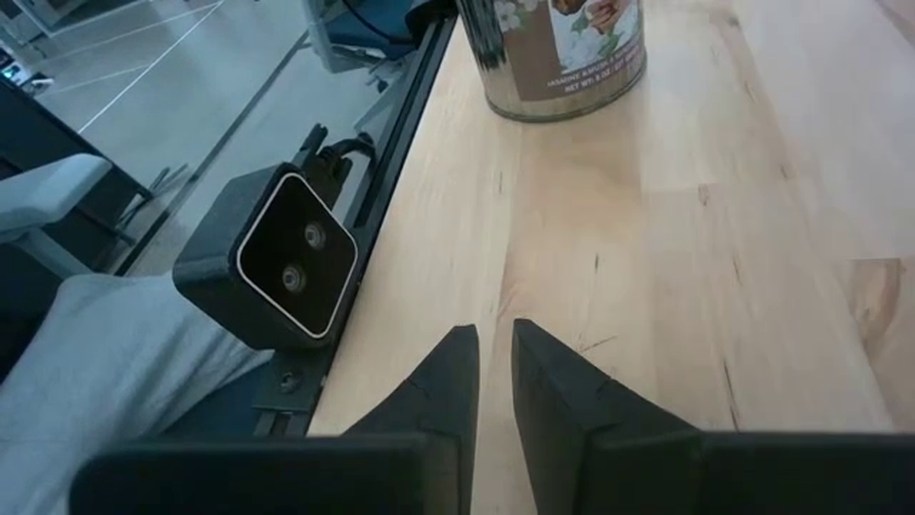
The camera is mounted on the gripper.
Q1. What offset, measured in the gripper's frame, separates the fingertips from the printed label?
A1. It's 0.04 metres to the right, 0.07 metres up and 0.10 metres forward.

